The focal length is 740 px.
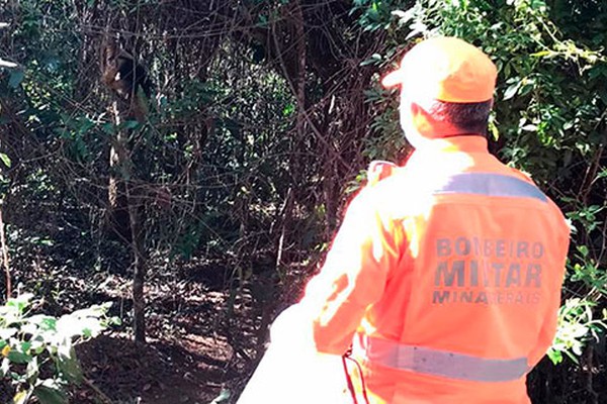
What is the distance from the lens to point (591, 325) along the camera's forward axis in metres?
2.91

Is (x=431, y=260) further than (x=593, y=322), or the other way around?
(x=593, y=322)

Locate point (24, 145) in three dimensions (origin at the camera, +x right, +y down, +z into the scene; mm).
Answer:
(-1667, -336, 4445)

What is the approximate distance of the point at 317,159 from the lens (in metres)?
4.29

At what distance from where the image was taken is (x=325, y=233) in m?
4.15

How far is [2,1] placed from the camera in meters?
4.09

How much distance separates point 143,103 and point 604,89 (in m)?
2.53

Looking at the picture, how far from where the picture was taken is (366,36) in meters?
4.02

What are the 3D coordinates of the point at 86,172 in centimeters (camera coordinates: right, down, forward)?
(-134, -18, 460)

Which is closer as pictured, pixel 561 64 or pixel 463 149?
pixel 463 149

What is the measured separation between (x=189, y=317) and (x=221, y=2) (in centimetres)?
224

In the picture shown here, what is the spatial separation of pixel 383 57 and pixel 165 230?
1811 mm

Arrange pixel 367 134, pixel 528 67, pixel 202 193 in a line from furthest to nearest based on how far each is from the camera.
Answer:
pixel 202 193 → pixel 367 134 → pixel 528 67

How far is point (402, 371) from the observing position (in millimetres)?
1570

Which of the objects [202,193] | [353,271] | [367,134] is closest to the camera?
[353,271]

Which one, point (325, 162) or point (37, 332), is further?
point (325, 162)

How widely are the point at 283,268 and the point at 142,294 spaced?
41.0 inches

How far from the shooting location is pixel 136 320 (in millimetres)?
4898

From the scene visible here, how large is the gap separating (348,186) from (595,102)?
4.49 ft

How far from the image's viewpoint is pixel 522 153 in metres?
2.97

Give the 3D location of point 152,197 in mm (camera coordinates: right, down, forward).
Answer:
(-925, -28, 4547)

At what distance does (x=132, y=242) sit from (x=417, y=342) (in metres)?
3.52

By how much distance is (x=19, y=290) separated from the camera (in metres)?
4.41
